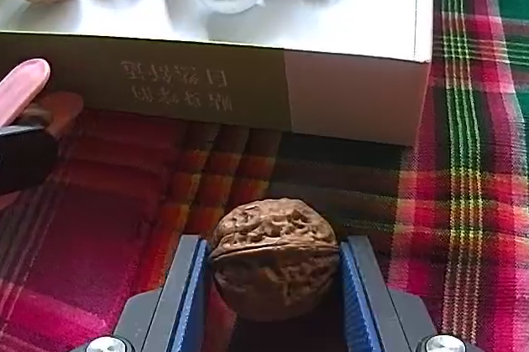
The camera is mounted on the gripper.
- Tell me the width of the loose walnut in the real world. In millimeters, please.
- Approx. 29 millimetres
